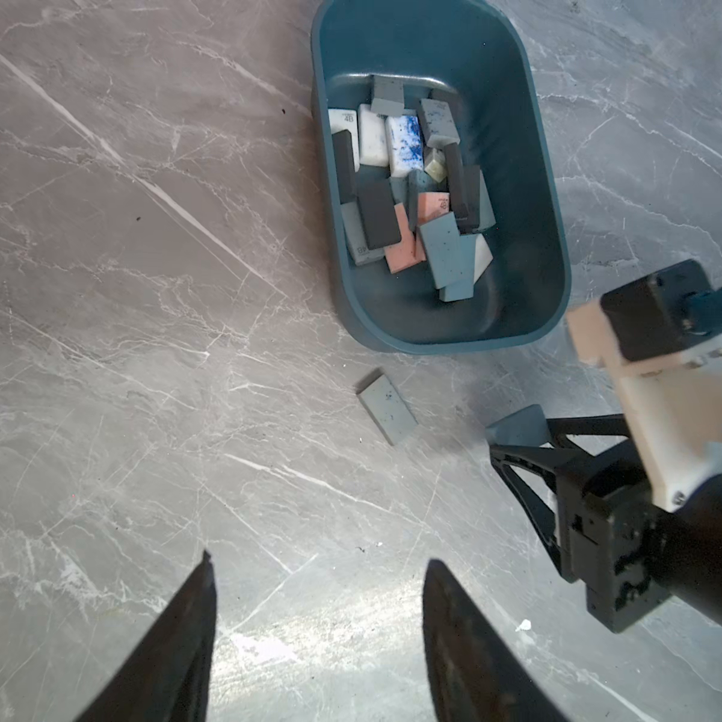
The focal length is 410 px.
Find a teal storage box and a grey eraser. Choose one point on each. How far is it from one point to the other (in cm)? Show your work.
Teal storage box: pixel (441, 43), depth: about 32.2 cm
Grey eraser: pixel (381, 399), depth: about 29.5 cm
Offset across the image: about 26.8 cm
Depth offset = 32.2 - 29.5 = 2.7 cm
Distance = sqrt(offset across the image^2 + depth offset^2) = sqrt(26.8^2 + 2.7^2) = 26.9 cm
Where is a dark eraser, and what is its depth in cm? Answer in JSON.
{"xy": [349, 169], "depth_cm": 29.5}
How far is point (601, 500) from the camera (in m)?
0.182
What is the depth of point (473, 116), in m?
0.346
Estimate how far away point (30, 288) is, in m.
0.267
